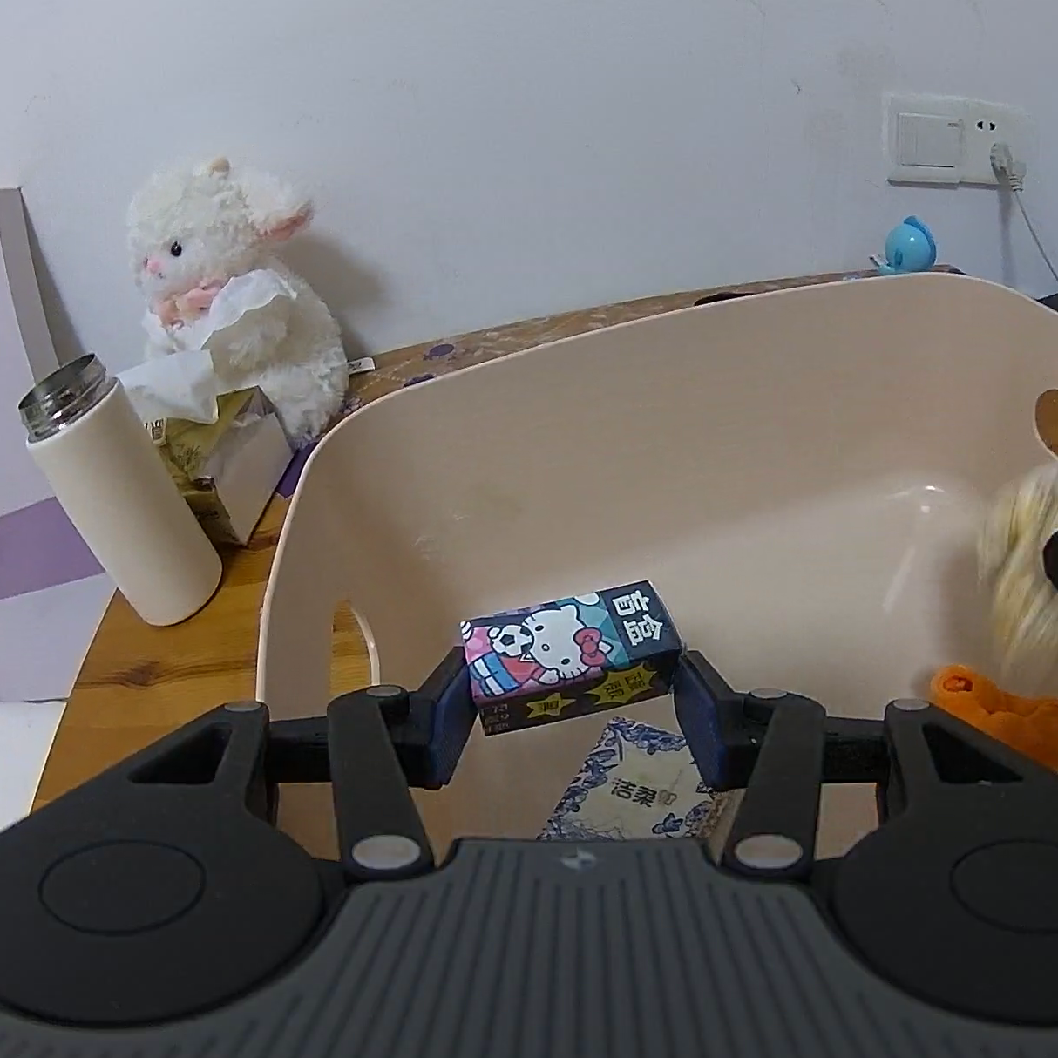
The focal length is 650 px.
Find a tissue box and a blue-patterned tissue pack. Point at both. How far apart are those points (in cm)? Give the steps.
Tissue box: at (575, 655), depth ≈ 14.0 cm
Blue-patterned tissue pack: at (638, 785), depth ≈ 19.4 cm
Gap across the image ≈ 6.0 cm
Depth gap = 19.4 - 14.0 = 5.4 cm
Straight-line distance = sqrt(gap across the image^2 + depth gap^2) = sqrt(6.0^2 + 5.4^2) = 8.1 cm
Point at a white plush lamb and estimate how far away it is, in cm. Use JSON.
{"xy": [202, 227], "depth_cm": 36.0}
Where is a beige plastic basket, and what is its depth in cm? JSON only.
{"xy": [797, 459], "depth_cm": 28.4}
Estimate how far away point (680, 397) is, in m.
0.26
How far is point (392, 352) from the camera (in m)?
0.54
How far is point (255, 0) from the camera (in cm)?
33.4
